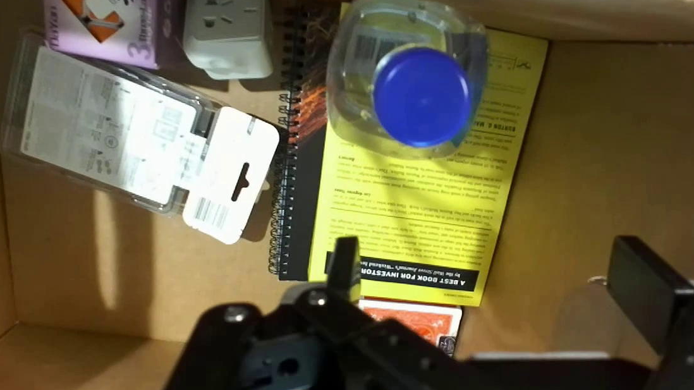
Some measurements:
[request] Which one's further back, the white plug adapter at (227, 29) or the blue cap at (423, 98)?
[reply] I'd go with the white plug adapter.
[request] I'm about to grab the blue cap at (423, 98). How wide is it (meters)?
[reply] About 0.029 m across.
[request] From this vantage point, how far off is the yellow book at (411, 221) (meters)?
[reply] Around 0.349 m.
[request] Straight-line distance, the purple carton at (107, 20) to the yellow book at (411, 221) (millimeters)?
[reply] The distance is about 227 mm.
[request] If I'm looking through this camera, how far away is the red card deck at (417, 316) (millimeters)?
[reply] 408 mm or so.
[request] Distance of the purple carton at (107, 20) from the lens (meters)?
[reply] The depth is 0.266 m.
